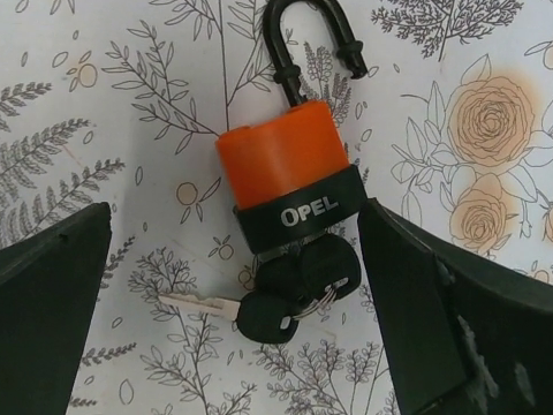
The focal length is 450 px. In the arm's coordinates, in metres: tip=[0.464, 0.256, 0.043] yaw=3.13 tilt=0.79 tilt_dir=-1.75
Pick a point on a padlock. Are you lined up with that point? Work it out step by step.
Padlock: at (296, 185)
Spot straight below the gripper: (231, 208)
Error right in the picture: about 0.021 m
Error up in the picture: about 0.009 m
Picture right, in the arm's axes = (cos(yaw), sin(yaw)) = (cos(3.13), sin(3.13)) = (-1.000, 0.012)
Picture up, in the arm's axes = (-sin(yaw), cos(yaw)) = (-0.012, -1.000)
Move = error right * picture right + error up * picture up = 0.021 * (-1.000, 0.012) + 0.009 * (-0.012, -1.000) = (-0.021, -0.009) m
Goal = tip + move = (0.464, 0.256) + (-0.021, -0.009) = (0.443, 0.247) m
Length of the move = sqrt((-0.021)^2 + (-0.009)^2) = 0.023 m
Lined up (within 0.02 m)? 0.023 >= 0.02, so no
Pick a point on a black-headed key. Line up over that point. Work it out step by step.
Black-headed key: at (263, 316)
Spot straight below the gripper: (231, 208)
Error right in the picture: about 0.013 m
Error up in the picture: about -0.043 m
Picture right, in the arm's axes = (cos(yaw), sin(yaw)) = (cos(3.13), sin(3.13)) = (-1.000, 0.012)
Picture up, in the arm's axes = (-sin(yaw), cos(yaw)) = (-0.012, -1.000)
Move = error right * picture right + error up * picture up = 0.013 * (-1.000, 0.012) + (-0.043) * (-0.012, -1.000) = (-0.012, 0.043) m
Goal = tip + move = (0.464, 0.256) + (-0.012, 0.043) = (0.452, 0.299) m
Length of the move = sqrt((-0.012)^2 + 0.043^2) = 0.045 m
Lined up before moving (within 0.02 m)? 0.045 >= 0.02, so no
